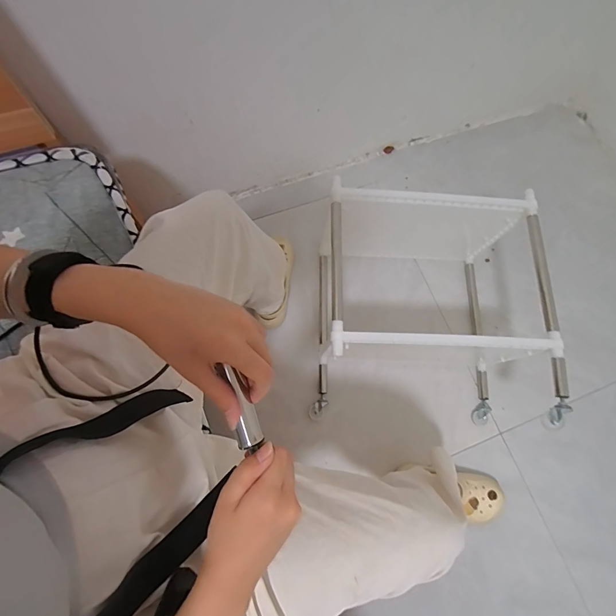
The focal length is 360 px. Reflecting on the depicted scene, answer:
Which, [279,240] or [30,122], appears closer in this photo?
[30,122]

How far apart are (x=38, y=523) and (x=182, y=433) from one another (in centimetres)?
15.4

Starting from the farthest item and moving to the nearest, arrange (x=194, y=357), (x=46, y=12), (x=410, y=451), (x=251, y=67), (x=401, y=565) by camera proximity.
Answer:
(x=410, y=451), (x=251, y=67), (x=46, y=12), (x=401, y=565), (x=194, y=357)

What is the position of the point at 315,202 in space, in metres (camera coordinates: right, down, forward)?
(0.021, -0.313, 1.057)

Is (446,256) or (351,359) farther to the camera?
(446,256)

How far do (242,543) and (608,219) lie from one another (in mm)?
1432

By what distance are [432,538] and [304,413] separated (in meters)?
0.483

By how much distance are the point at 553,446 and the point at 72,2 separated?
133.1 centimetres

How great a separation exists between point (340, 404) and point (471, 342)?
37.3 cm

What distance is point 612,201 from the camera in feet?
3.867

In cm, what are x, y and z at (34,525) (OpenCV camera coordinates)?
(-20.8, 16.6, 27.2)

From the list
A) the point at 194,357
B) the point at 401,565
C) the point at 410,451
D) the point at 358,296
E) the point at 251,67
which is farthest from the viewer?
the point at 358,296

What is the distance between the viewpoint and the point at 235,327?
0.266 metres

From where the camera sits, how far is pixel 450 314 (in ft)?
3.238

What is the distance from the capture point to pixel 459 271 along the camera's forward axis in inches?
40.73

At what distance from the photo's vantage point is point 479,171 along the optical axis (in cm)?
116.8

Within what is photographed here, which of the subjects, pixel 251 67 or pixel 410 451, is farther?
pixel 410 451

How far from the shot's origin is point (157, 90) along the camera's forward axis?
28.35 inches

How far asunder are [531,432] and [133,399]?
0.962 m

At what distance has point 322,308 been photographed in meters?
0.982

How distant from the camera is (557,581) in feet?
2.721

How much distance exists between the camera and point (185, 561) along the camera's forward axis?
356 mm

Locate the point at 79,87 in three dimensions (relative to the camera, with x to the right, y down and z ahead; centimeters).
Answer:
(-41.8, -40.3, 65.4)
